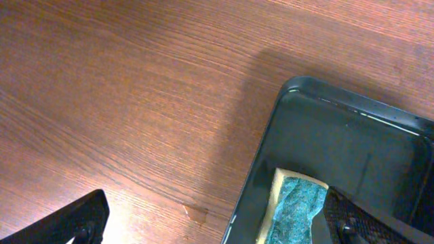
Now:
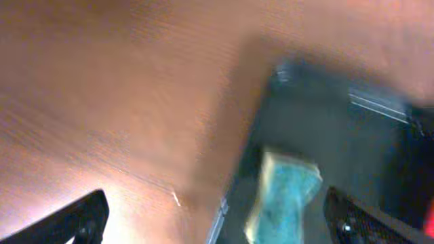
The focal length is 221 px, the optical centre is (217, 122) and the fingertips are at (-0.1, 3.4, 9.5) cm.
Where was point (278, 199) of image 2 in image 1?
[289, 218]
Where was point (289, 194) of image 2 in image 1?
[300, 212]
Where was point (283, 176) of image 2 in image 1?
[294, 194]
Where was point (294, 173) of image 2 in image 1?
[305, 191]
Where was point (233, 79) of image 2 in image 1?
[244, 94]
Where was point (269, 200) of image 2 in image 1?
[279, 218]
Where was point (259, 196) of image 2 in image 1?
[269, 215]
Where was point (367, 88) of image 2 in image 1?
[378, 106]
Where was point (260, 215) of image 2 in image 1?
[270, 234]
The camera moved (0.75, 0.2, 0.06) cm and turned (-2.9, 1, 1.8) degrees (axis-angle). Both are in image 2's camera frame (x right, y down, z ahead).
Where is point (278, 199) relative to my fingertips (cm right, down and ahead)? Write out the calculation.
Match in image 1: (289, 218)
Lens distortion: small
Corrected for the turn = (289, 218) rotated by (2.9, -1, -1.8) degrees = (286, 202)
Disparity in x = 286 - 278 = 8 px, too small to triangulate
Estimated depth ≈ 22.3 cm
Right of the camera = (x - centre x) * depth / focal length = (278 - 217) * 22.3 / 221 = 6.2 cm
Down from the camera = (y - centre y) * depth / focal length = (199 - 122) * 22.3 / 221 = 7.8 cm
From the fingertips = (right, down, depth) - fingertips = (6.2, 7.8, 22.3) - (-0.1, 3.4, 9.5) = (6.3, 4.4, 12.8) cm
Between the fingers? no
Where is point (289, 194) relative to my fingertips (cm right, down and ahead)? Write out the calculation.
Match in image 1: (300, 212)
Lens distortion: small
Corrected for the turn = (300, 212) rotated by (2.9, -1, -1.8) degrees = (297, 196)
Disparity in x = 297 - 289 = 8 px, too small to triangulate
Estimated depth ≈ 22.1 cm
Right of the camera = (x - centre x) * depth / focal length = (289 - 217) * 22.1 / 221 = 7.2 cm
Down from the camera = (y - centre y) * depth / focal length = (194 - 122) * 22.1 / 221 = 7.2 cm
From the fingertips = (right, down, depth) - fingertips = (7.2, 7.2, 22.1) - (-0.1, 3.4, 9.5) = (7.3, 3.8, 12.6) cm
Between the fingers? no
